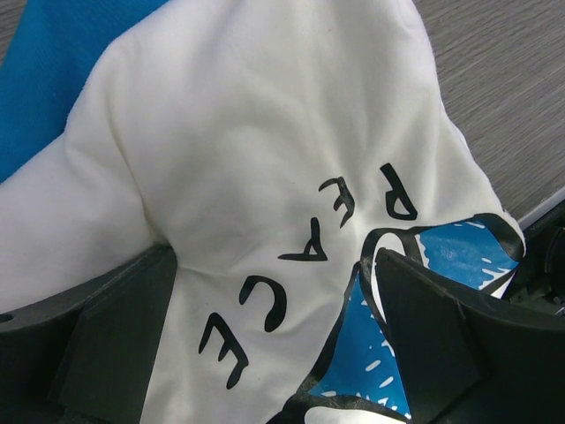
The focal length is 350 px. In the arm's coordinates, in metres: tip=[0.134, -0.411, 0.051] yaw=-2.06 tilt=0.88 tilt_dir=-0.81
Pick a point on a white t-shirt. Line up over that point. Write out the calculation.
White t-shirt: pixel (275, 139)
Where the gripper would land: (275, 256)
Offset right in the picture ≈ -0.007 m
Offset up in the picture ≈ 0.047 m
Picture right, in the arm's axes = (cos(yaw), sin(yaw)) = (cos(-2.06), sin(-2.06)) = (-0.470, -0.883)
Picture up, in the arm's axes = (-sin(yaw), cos(yaw)) = (0.883, -0.470)
Move = offset right × picture right + offset up × picture up = -0.007 × (-0.470, -0.883) + 0.047 × (0.883, -0.470) = (0.045, -0.016) m
Goal = tip + move = (0.134, -0.411) + (0.045, -0.016) = (0.179, -0.427) m
Distance to move = √(0.045² + (-0.016)²) = 0.048 m
Already lined up (within 0.02 m)? 0.048 ≥ 0.02, so no
